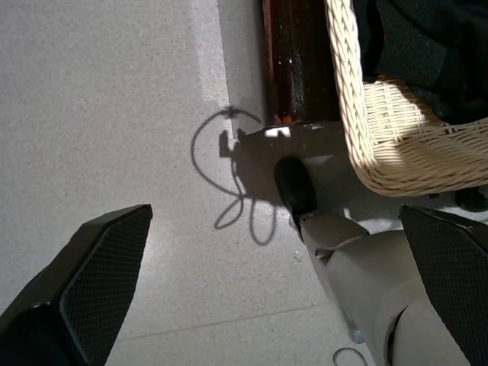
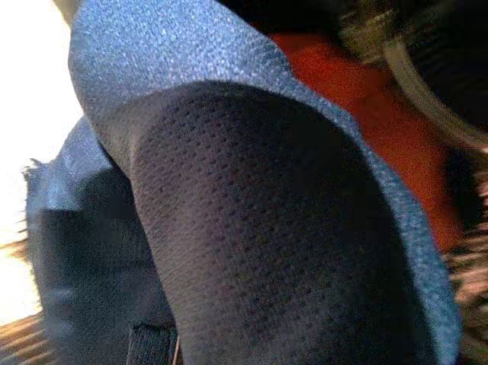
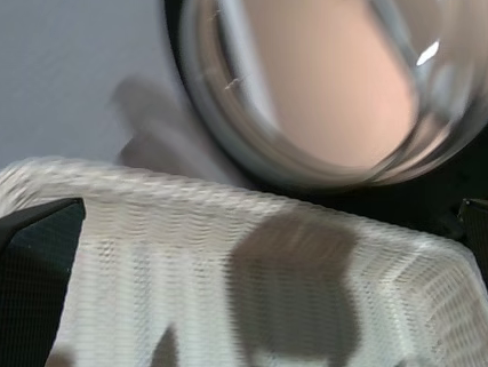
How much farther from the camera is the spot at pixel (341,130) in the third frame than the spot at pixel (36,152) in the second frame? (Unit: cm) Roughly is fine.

23 cm

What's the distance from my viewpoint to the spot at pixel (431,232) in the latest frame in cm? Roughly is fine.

46 cm

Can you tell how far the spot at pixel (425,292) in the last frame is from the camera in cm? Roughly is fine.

48 cm

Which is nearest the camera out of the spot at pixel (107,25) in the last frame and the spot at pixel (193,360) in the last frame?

The spot at pixel (193,360) in the last frame

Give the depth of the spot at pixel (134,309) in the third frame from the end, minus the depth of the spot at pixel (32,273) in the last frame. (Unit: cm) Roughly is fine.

59 cm

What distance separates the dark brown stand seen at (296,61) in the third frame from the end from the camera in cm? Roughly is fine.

24 cm

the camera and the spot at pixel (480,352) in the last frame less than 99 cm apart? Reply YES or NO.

YES

